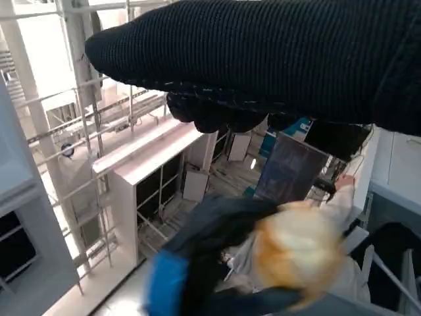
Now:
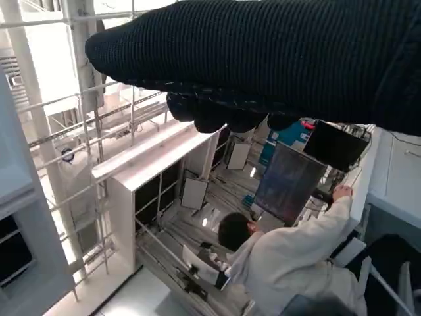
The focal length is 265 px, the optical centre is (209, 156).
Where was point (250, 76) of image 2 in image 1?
on the gripper
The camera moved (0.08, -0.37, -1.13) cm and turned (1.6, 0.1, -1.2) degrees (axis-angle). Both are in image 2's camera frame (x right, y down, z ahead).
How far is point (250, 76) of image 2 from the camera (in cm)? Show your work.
Same point in image 1: it moves with the camera, so can't triangulate
Depth by eye ~ 6.5 cm
